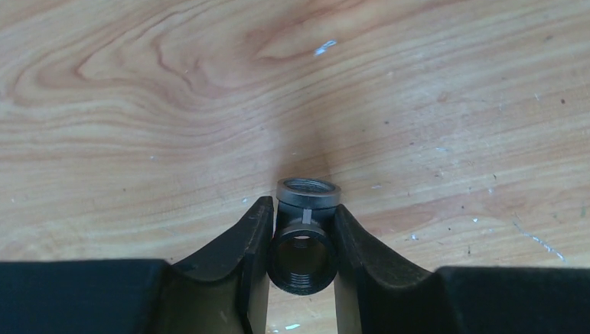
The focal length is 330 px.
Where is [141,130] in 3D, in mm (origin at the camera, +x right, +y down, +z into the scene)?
(-73, -17, 158)

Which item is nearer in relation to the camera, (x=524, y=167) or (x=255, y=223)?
(x=255, y=223)

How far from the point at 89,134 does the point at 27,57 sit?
0.134 feet

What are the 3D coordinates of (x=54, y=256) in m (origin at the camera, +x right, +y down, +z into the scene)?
(-0.139, 0.052, 0.193)

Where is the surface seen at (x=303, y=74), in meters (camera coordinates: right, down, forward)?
(0.004, -0.039, 0.139)

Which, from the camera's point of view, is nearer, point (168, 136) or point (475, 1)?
point (475, 1)

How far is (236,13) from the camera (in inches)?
5.27

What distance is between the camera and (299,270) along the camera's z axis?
4.76 inches

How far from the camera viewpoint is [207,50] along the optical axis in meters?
0.141

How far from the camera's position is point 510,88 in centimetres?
13.0

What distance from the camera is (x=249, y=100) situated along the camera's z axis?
0.479ft

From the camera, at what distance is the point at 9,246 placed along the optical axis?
0.637 ft

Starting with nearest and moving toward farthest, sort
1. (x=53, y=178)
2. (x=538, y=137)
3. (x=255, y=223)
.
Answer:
(x=255, y=223), (x=538, y=137), (x=53, y=178)

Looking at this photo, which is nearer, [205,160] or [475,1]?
[475,1]

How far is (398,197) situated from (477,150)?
0.040 metres

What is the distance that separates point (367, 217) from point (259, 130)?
0.066 m

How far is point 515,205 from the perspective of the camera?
0.484ft

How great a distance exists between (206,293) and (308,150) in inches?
4.31

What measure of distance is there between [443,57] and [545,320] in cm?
12.1

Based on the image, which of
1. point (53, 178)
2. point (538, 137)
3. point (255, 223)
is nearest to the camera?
point (255, 223)

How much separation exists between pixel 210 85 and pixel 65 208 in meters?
0.110

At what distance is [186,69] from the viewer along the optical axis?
0.474 ft

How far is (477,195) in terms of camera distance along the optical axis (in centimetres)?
14.8
